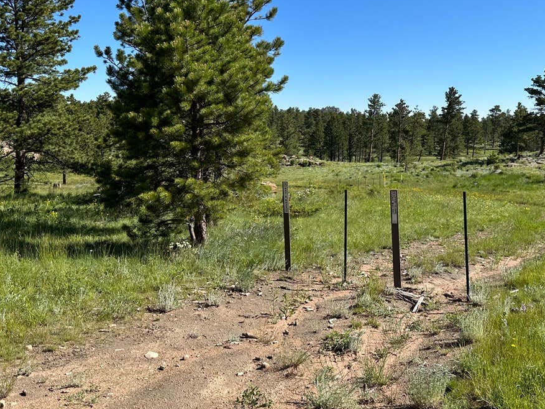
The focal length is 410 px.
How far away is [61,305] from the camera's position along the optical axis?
261 inches

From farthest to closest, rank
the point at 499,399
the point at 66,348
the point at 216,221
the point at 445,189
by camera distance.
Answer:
the point at 445,189 → the point at 216,221 → the point at 66,348 → the point at 499,399

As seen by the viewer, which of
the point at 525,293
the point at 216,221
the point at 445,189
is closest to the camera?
the point at 525,293

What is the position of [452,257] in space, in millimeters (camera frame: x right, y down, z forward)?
(4809, 1392, 10694)

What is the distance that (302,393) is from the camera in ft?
14.8

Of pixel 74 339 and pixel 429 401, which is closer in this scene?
pixel 429 401

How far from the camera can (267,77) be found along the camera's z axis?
13.9m

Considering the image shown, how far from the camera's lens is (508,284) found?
26.6 feet

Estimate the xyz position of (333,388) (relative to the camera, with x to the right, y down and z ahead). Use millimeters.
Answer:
(666, 1967, 4506)

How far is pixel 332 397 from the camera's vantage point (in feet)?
13.6

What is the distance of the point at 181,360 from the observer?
17.7ft

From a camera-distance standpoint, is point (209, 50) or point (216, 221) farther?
point (216, 221)

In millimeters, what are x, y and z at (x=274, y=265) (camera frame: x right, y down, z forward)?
(65, 1408, 9779)

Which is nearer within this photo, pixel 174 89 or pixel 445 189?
pixel 174 89

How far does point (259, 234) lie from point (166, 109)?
16.4 feet

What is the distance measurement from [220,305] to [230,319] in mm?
644

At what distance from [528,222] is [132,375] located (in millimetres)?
16470

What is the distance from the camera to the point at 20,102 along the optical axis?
22.5m

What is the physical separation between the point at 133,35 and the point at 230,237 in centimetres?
629

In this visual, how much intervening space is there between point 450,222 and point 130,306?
13.1 m

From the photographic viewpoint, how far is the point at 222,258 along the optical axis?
32.3 feet

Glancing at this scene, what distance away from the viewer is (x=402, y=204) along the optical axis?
20780 mm

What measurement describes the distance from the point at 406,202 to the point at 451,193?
40.0 feet
